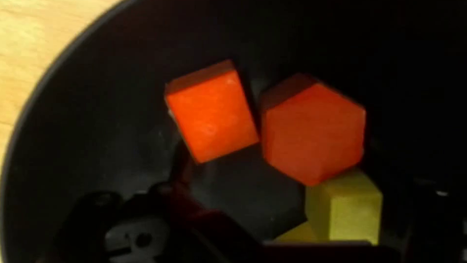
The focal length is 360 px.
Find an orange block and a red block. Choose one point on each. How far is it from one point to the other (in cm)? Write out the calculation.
Orange block: pixel (213, 113), depth ≈ 13.5 cm
Red block: pixel (315, 132), depth ≈ 13.2 cm
Gap in the image plane ≈ 3.8 cm
Depth gap = 13.5 - 13.2 = 0.3 cm
Straight-line distance = sqrt(gap in the image plane^2 + depth gap^2) = sqrt(3.8^2 + 0.3^2) = 3.8 cm
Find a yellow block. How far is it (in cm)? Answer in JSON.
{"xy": [354, 208], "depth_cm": 13.2}
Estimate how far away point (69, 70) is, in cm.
9.9
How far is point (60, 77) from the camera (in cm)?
9.8
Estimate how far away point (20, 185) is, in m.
0.108
